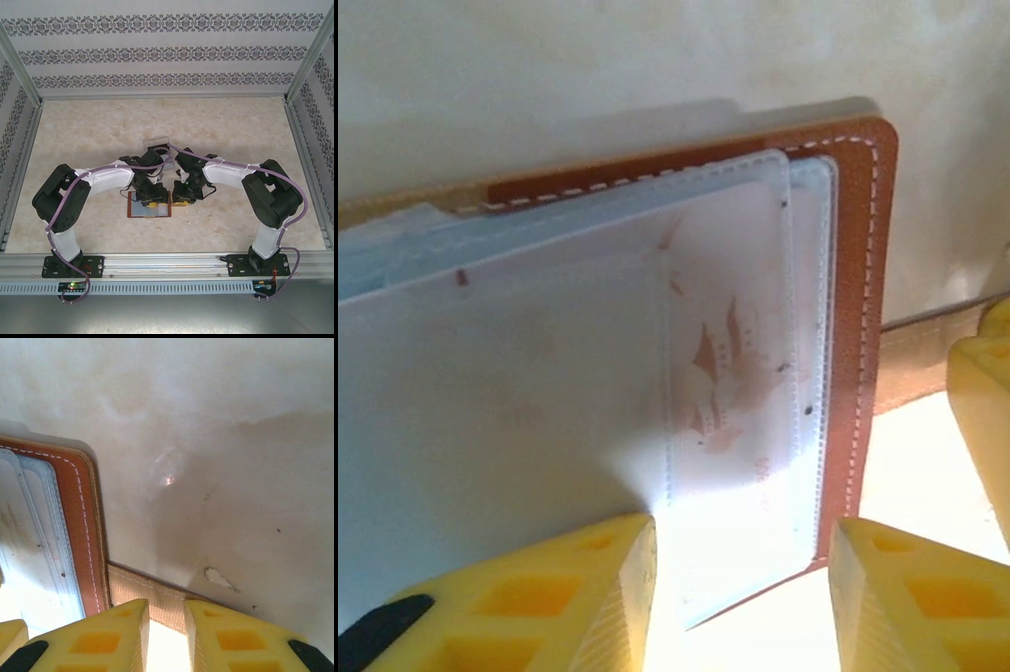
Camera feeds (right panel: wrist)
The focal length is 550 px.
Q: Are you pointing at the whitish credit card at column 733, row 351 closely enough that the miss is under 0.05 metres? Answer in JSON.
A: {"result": true}
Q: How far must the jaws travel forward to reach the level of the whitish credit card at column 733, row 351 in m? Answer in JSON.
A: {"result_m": 0.007}
